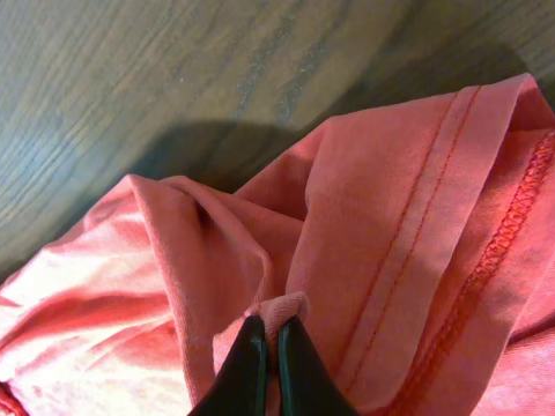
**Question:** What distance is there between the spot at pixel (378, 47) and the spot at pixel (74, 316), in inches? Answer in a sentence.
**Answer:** The distance of the spot at pixel (378, 47) from the spot at pixel (74, 316) is about 10.1 in.

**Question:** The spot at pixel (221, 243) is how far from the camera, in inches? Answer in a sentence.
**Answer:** From the viewpoint of this photo, the spot at pixel (221, 243) is 7.4 in away.

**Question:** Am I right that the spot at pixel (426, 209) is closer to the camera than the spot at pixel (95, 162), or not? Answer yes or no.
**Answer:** Yes.

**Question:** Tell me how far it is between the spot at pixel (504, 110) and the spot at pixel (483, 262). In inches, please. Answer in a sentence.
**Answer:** The spot at pixel (483, 262) lies at a distance from the spot at pixel (504, 110) of about 2.2 in.

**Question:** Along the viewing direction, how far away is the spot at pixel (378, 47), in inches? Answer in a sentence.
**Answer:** The scene depth at the spot at pixel (378, 47) is 6.0 in.

